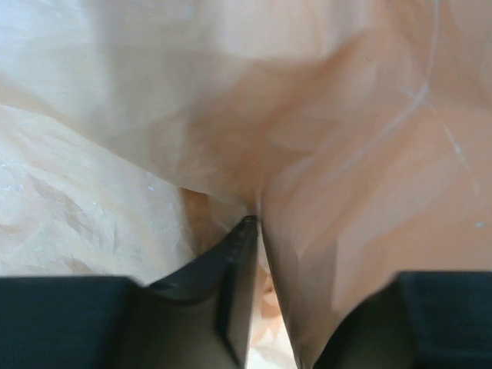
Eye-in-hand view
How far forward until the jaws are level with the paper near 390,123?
3.4 cm
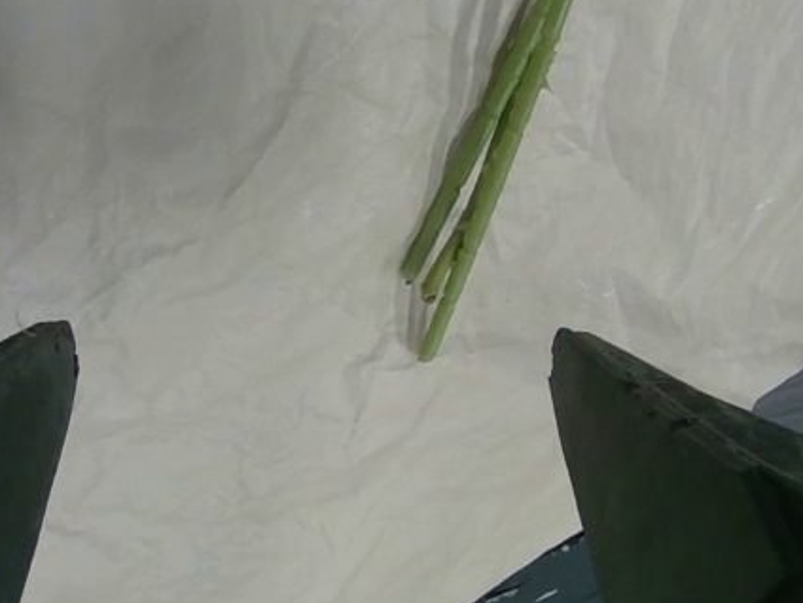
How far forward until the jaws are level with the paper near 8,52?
4.6 cm
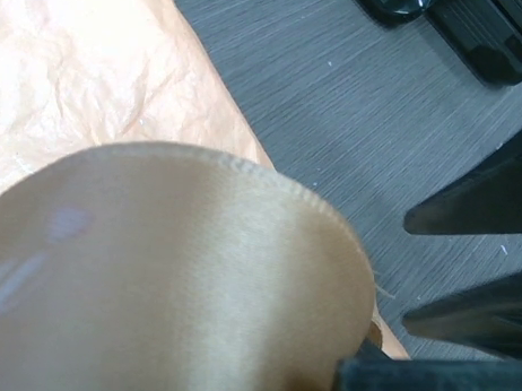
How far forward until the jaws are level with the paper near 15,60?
8.5 cm
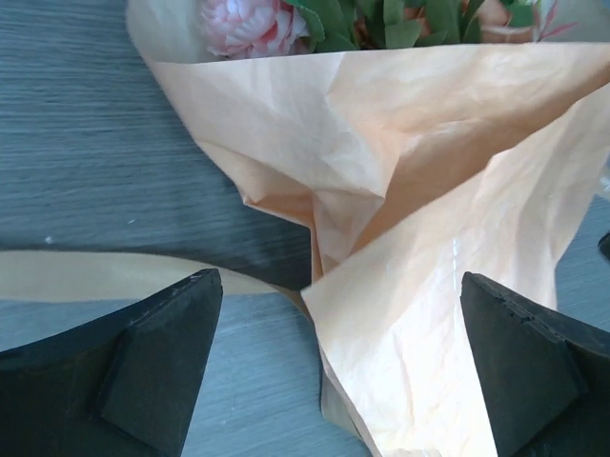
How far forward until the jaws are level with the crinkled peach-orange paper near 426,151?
6.6 cm
